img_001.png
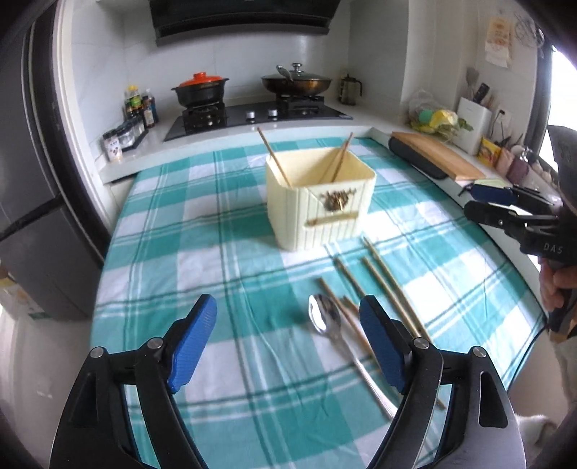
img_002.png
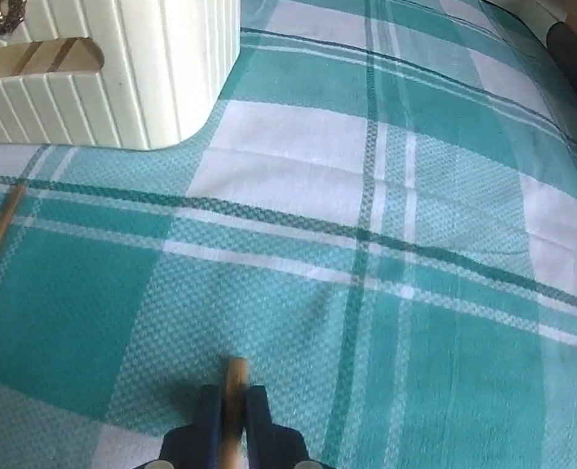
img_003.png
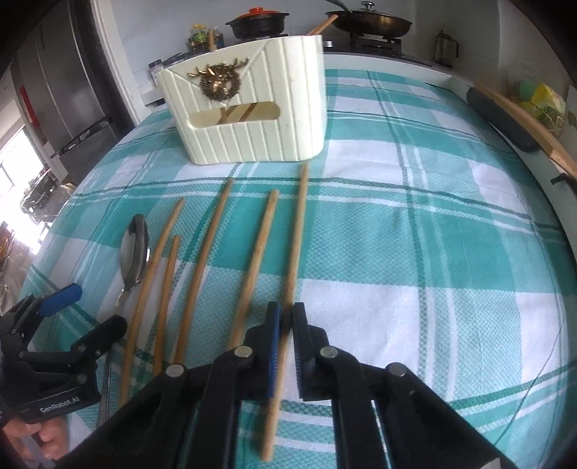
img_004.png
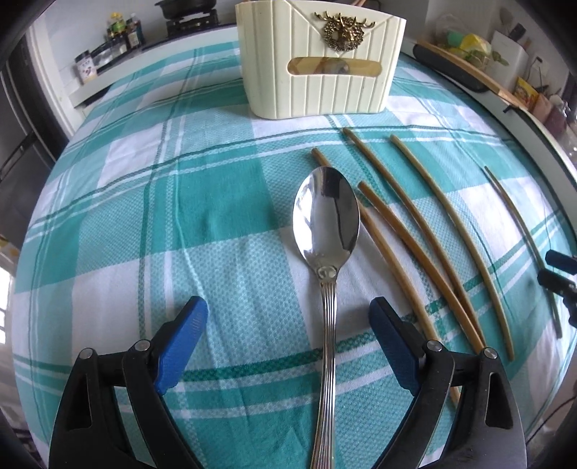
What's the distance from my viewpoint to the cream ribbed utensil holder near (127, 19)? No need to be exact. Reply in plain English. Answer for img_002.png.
In camera coordinates, the cream ribbed utensil holder near (127, 19) has a depth of 0.11 m.
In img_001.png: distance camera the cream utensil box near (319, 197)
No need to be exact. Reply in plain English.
Looking through the camera, the cream utensil box near (319, 197) is about 0.31 m away.
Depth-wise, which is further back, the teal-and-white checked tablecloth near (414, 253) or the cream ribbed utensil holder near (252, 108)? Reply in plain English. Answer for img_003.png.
Measured from the camera, the farther of the teal-and-white checked tablecloth near (414, 253) and the cream ribbed utensil holder near (252, 108) is the cream ribbed utensil holder.
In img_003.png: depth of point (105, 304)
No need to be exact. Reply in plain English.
Along the camera's viewing axis, point (105, 304) is 0.15 m out.
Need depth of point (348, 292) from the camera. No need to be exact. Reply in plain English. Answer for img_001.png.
The z-distance from the camera to point (348, 292) is 0.32 m.
